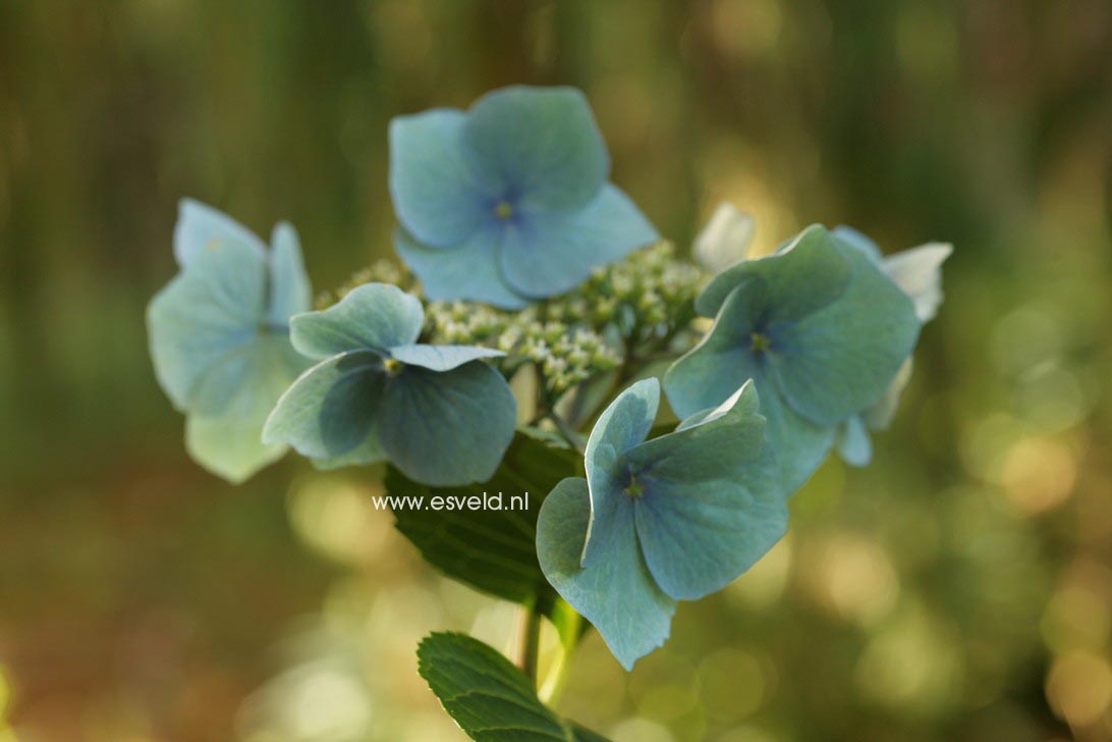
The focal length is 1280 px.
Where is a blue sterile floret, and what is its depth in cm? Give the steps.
Pixel: (660, 516)
Edge pixels: (575, 607), (758, 401)
Apparent span = sqrt((758 - 575)^2 + (607 - 401)^2) = 276 px
Real span ≈ 3.7 cm
Depth = focal length * real span / apparent span = 1280 * 3.7 / 276 = 17.2 cm
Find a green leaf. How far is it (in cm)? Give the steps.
Pixel: (490, 531)
Edge pixels: (423, 552), (574, 473)
Apparent span = sqrt((574 - 423)^2 + (552 - 473)^2) = 170 px
Real span ≈ 2.6 cm
Depth = focal length * real span / apparent span = 1280 * 2.6 / 170 = 19.6 cm
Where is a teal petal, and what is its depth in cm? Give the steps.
Pixel: (708, 499)
Edge pixels: (676, 597), (747, 381)
Apparent span = sqrt((747 - 676)^2 + (597 - 381)^2) = 227 px
Real span ≈ 3.1 cm
Depth = focal length * real span / apparent span = 1280 * 3.1 / 227 = 17.5 cm
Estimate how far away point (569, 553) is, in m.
0.166
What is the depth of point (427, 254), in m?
0.215
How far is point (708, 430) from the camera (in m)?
0.170
